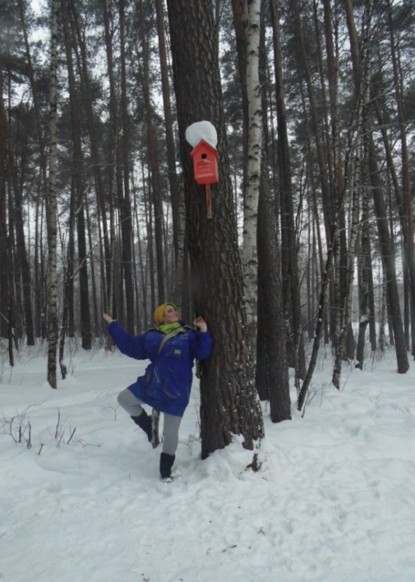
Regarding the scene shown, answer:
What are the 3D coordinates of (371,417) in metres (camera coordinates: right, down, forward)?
(2.04, 1.58, 4.81)

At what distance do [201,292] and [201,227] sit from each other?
53 cm

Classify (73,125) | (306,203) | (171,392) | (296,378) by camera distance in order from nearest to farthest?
(171,392), (296,378), (73,125), (306,203)

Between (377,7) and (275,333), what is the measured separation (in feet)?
26.7

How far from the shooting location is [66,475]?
3.08 m

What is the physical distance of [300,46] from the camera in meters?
9.98

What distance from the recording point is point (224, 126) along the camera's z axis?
10.8ft

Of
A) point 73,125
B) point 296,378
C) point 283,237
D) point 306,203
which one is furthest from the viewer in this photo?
point 306,203

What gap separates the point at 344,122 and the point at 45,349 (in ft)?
36.1

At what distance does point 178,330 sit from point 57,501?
1484 mm

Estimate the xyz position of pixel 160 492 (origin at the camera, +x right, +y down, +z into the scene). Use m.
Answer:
(-0.34, 1.46, 2.81)

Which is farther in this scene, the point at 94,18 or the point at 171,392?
the point at 94,18

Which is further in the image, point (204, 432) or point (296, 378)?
point (296, 378)

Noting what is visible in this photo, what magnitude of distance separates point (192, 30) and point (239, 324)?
2.41 meters

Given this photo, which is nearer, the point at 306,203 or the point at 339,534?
the point at 339,534

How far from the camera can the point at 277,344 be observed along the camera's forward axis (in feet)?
15.9

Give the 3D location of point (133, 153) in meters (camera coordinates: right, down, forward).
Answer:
(-3.58, -6.66, 18.78)

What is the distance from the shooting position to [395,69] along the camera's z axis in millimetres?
9875

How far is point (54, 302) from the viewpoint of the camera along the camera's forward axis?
23.0ft

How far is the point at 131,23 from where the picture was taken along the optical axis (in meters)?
13.2

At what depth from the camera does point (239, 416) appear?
10.3 ft

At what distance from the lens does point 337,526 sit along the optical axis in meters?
2.29

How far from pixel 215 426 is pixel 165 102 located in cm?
1012
